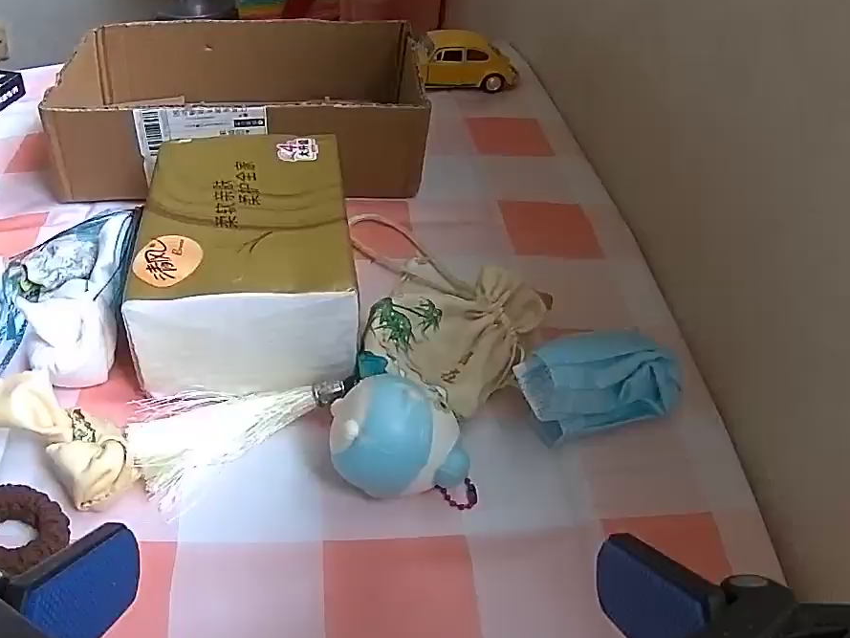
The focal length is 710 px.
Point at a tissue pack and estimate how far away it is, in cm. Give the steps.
Position in the image: (243, 270)
Edges: (128, 273), (353, 257)
Size in the image = sqrt((353 - 128)^2 + (273 - 257)^2) = 226 px
True size ≈ 9.4 cm
Depth = focal length * true size / size in the image = 710 * 9.4 / 226 = 29.5 cm
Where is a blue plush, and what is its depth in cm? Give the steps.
Position in the image: (396, 437)
Edges: (329, 443), (459, 426)
Size in the image = sqrt((459 - 329)^2 + (443 - 426)^2) = 131 px
True size ≈ 4.9 cm
Depth = focal length * true size / size in the image = 710 * 4.9 / 131 = 26.6 cm
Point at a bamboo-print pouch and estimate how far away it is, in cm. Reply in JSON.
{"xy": [453, 327], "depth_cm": 32.3}
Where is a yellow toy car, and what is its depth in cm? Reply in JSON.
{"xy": [469, 64], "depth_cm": 53.1}
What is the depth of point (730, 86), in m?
0.307
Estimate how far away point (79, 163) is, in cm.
38.8
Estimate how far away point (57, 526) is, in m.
0.252
